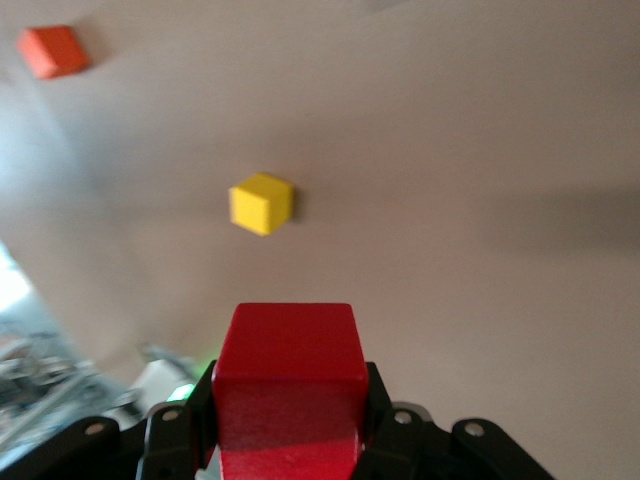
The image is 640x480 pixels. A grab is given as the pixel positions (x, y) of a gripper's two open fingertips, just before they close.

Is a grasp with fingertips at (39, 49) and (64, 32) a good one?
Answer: Yes

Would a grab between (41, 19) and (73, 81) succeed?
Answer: Yes

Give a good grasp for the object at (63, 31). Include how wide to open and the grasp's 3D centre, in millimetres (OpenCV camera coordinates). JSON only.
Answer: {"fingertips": [[42, 18], [70, 82]], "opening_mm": 78, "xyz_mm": [-365, -261, 527]}

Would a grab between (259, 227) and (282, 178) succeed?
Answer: Yes

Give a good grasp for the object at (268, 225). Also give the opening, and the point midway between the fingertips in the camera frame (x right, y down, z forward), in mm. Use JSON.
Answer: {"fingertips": [[234, 182], [295, 212]], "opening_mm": 90, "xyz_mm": [-70, -53, 463]}

